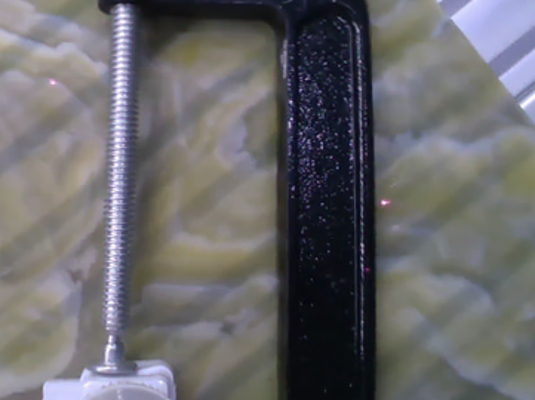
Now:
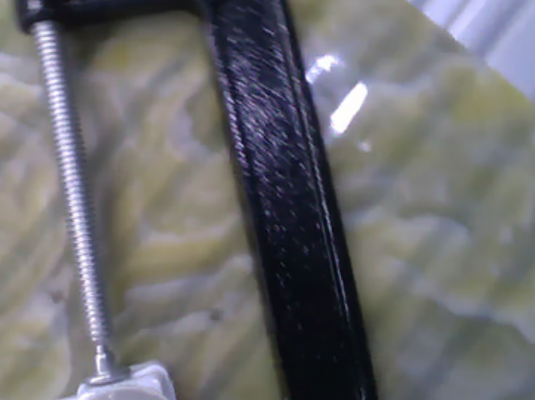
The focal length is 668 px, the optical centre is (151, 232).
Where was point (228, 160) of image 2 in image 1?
[275, 179]
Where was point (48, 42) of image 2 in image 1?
[124, 25]
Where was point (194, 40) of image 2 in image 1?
[268, 54]
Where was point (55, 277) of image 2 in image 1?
[78, 256]
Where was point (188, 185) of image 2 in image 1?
[230, 195]
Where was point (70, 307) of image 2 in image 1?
[86, 289]
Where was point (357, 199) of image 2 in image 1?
[394, 244]
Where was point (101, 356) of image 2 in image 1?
[111, 346]
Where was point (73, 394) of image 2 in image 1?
[75, 378]
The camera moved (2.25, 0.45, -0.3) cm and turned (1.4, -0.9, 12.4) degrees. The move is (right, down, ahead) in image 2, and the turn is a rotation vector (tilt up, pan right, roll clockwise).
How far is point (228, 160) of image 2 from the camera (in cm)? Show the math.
Match in image 1: (275, 179)
Lens distortion: small
Without the rotation = (275, 179) rotated by (-1.4, 0.9, -12.4) degrees = (273, 169)
Disparity in x = 273 - 228 = 45 px
Pixels from centre = 273 - 151 = 122 px
Depth = (focal length × move right - pixels from centre × move ahead) / disparity = (668 × 2.25 - 122 × (-0.3)) / 45 = (1503 - (-36.6)) / 45 = 1539.6 / 45 = 34.2 cm
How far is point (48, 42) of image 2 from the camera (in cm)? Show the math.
Match in image 1: (124, 25)
Lens distortion: small
Without the rotation = (124, 25) rotated by (-1.4, 0.9, -12.4) degrees = (93, 52)
Disparity in x = 93 - 48 = 45 px
Pixels from centre = 93 - 151 = -58 px
Depth = (focal length × move right - pixels from centre × move ahead) / disparity = (668 × 2.25 - (-58) × (-0.3)) / 45 = (1503 - 17.4) / 45 = 1485.6 / 45 = 33.0 cm
